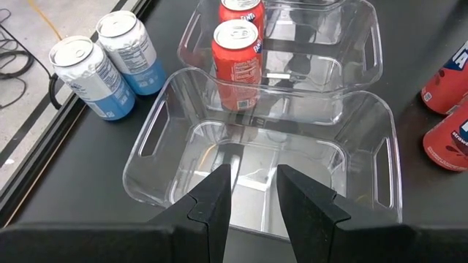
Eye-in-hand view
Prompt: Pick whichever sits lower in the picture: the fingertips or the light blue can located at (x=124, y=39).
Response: The fingertips

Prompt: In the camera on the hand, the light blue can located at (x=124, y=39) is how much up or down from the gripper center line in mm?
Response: Up: 67 millimetres

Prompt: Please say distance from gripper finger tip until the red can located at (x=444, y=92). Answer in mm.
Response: 369 millimetres

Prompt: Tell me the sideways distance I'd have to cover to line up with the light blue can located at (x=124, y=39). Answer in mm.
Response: Left: 159 millimetres

